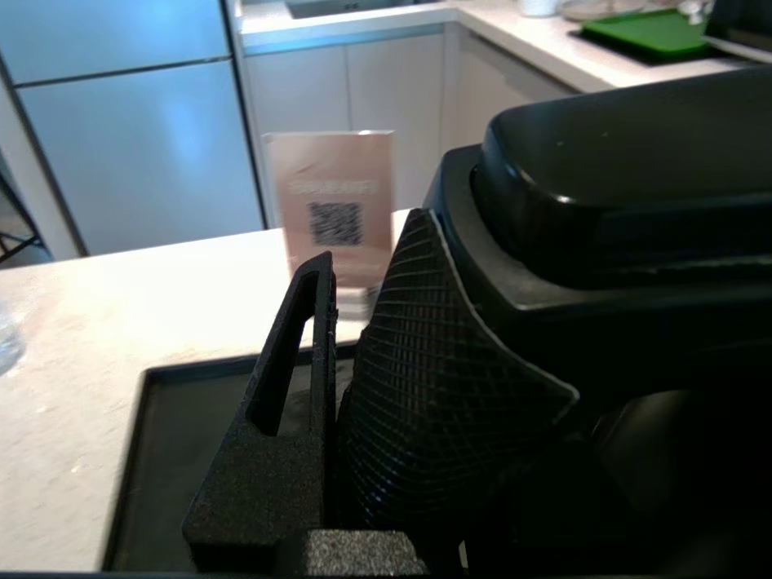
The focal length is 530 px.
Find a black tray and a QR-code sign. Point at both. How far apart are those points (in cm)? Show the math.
Black tray: at (192, 394), depth ≈ 42.1 cm
QR-code sign: at (336, 229), depth ≈ 46.4 cm
Difference in the image plane ≈ 17.9 cm
Depth difference = 46.4 - 42.1 = 4.3 cm
Straight-line distance = √(difference in the image plane² + depth difference²) = √(17.9² + 4.3²) = 18.4 cm
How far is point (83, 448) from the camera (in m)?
0.390
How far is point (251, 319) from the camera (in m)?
0.499
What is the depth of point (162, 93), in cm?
163.1
